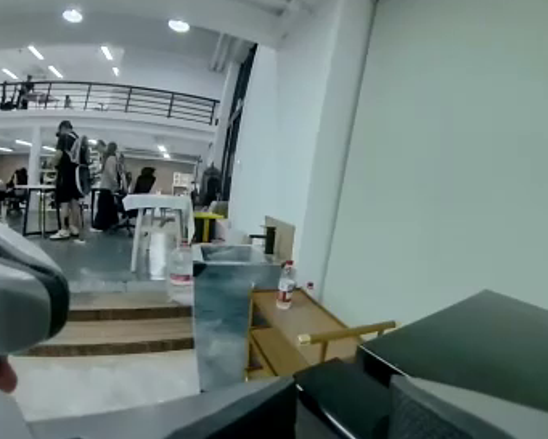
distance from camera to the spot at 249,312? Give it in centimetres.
Maybe 128.9 centimetres.
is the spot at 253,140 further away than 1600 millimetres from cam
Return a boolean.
True
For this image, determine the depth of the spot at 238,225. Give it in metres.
Roughly 2.903 metres from the viewpoint.
